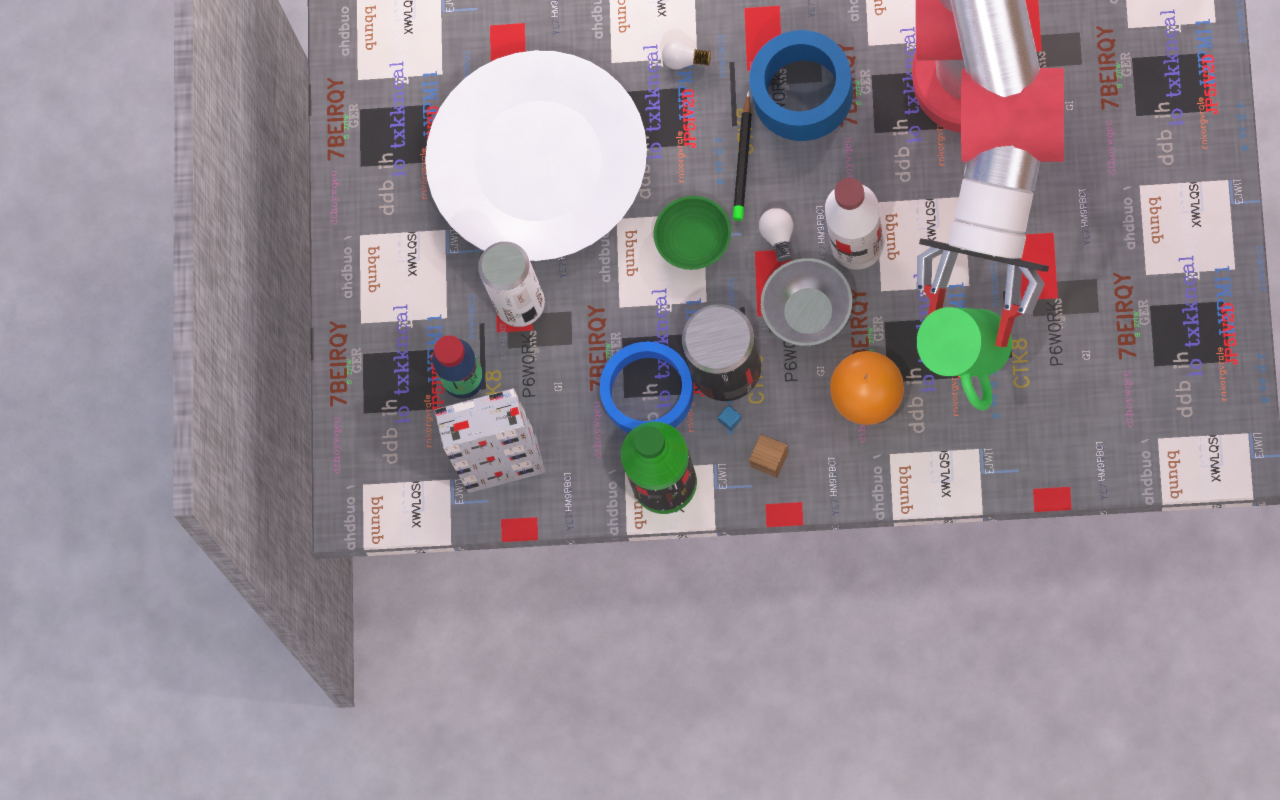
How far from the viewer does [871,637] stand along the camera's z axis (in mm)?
4745

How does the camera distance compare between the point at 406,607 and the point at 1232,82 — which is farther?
the point at 406,607

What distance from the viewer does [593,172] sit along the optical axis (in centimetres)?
417.3

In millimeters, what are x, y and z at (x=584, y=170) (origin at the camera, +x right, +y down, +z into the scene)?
(-59, -245, 4175)

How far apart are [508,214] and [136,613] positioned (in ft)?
3.123

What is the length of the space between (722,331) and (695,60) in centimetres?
34.6

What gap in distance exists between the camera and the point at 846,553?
4778 millimetres

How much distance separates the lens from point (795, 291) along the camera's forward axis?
4.113 meters

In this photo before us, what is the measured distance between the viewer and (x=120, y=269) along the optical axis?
16.329ft

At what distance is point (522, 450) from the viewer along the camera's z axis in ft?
13.109

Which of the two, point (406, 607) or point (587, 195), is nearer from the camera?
point (587, 195)

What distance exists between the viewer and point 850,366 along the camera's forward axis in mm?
4020

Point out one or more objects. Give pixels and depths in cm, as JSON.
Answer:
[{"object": "bowl", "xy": [692, 232], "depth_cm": 414.3}]

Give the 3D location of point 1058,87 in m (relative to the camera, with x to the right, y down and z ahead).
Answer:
(0.415, -0.310, 3.885)

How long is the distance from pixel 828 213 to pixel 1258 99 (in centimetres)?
106.9

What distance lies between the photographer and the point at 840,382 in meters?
4.020

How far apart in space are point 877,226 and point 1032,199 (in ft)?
0.632
